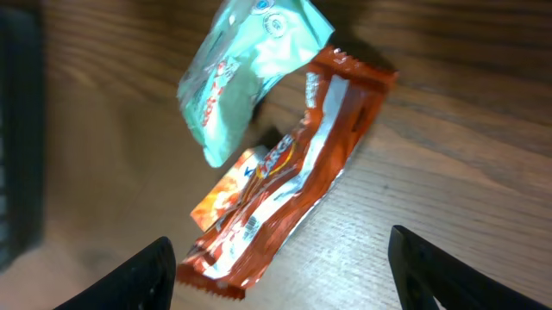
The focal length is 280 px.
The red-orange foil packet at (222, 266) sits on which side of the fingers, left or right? Left!
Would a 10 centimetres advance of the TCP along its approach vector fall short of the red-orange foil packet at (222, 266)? no
